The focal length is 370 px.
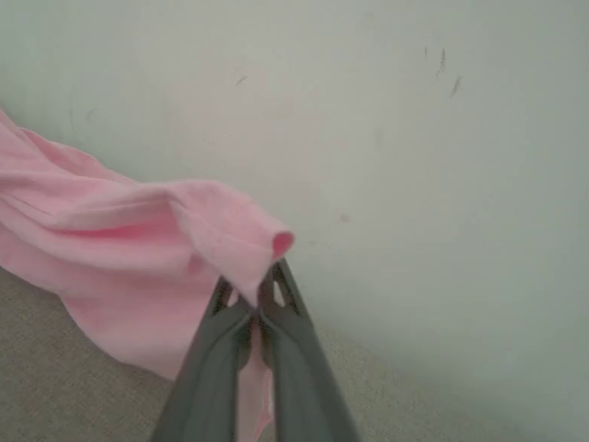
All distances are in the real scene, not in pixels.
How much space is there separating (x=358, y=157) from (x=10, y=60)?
20.01 inches

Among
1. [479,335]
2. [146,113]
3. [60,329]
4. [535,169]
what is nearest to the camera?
[60,329]

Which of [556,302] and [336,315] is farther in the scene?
[336,315]

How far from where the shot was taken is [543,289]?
32.5cm

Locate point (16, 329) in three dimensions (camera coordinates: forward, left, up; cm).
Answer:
(20.8, 16.9, -6.6)

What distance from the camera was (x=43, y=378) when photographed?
0.620 ft

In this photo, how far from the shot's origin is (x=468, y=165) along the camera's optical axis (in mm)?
319

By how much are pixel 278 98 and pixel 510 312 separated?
0.287 m

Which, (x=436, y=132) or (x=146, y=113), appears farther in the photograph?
(x=146, y=113)

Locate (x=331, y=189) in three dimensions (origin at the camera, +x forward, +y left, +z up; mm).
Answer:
(374, -35, 31)

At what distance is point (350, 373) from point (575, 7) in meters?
0.295

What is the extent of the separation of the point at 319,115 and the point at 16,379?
0.304 m

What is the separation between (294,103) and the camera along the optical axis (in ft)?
1.178

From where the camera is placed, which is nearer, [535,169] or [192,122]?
[535,169]

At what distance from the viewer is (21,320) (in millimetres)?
215

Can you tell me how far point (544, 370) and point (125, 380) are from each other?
14.00 inches

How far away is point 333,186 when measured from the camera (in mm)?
373

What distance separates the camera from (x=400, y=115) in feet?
1.070

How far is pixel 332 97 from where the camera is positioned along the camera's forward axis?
13.51 inches

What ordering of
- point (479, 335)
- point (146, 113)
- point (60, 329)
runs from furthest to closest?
point (146, 113)
point (479, 335)
point (60, 329)

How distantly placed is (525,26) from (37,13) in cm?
52.5

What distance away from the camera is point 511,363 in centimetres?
35.6

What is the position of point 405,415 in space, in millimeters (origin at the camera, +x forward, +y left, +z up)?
(273, -81, -142)
